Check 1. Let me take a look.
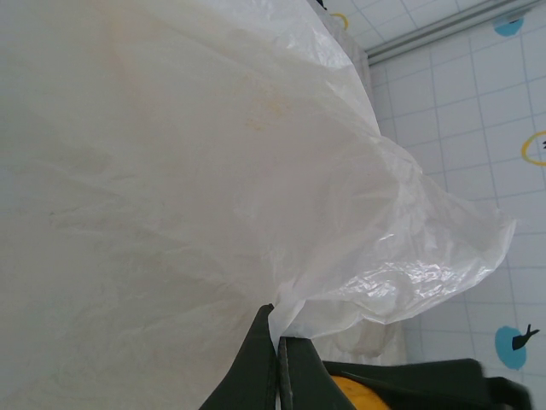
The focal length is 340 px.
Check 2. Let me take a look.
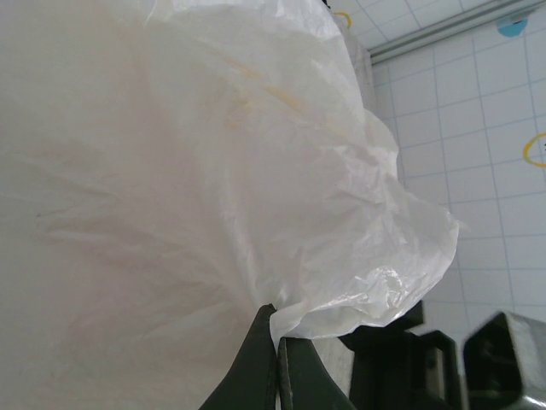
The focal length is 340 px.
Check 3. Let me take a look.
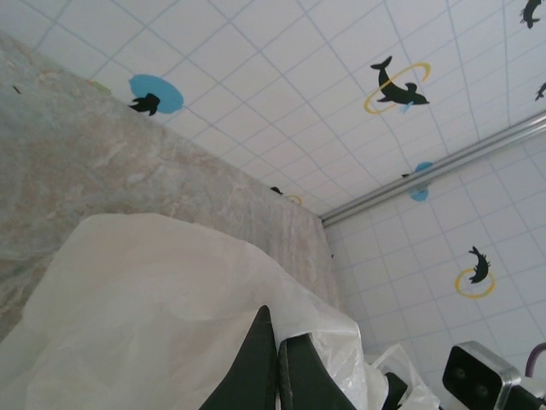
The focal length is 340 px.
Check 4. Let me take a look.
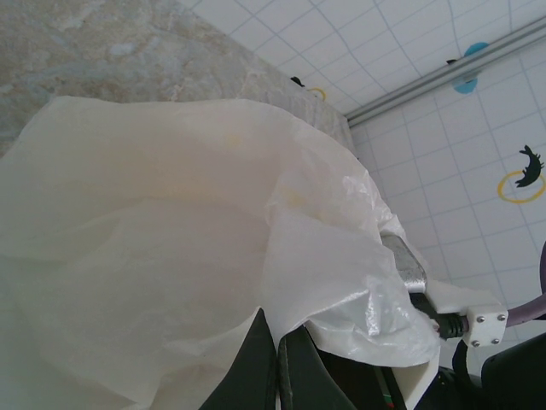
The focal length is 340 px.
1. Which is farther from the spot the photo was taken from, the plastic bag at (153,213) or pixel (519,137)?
pixel (519,137)
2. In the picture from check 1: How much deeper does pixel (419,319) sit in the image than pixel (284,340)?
~26.2 in
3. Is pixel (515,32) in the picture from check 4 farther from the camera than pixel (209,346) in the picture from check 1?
yep
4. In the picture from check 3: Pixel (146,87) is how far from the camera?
~19.8 in
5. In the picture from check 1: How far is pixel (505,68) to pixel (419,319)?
~21.5 in
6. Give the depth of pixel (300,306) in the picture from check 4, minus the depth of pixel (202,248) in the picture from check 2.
-7.1 in
